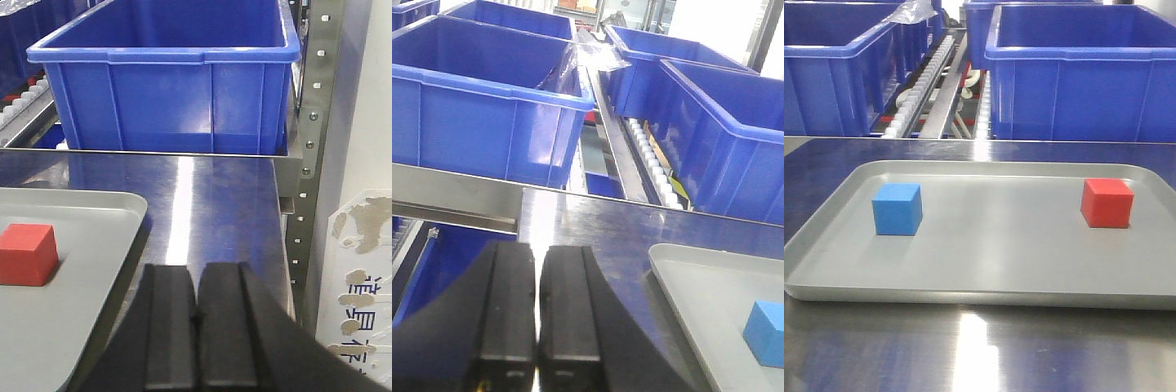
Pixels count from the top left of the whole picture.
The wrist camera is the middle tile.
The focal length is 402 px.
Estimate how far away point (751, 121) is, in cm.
93.5
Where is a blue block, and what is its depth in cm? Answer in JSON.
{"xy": [774, 332], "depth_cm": 31.0}
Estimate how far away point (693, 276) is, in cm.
43.3
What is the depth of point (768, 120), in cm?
93.3
